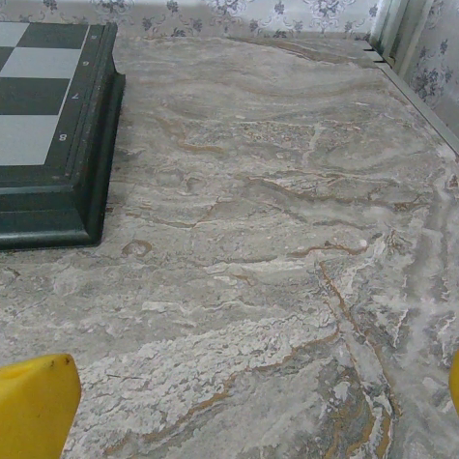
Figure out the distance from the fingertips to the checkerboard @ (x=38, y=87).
Estimated at 21 centimeters.
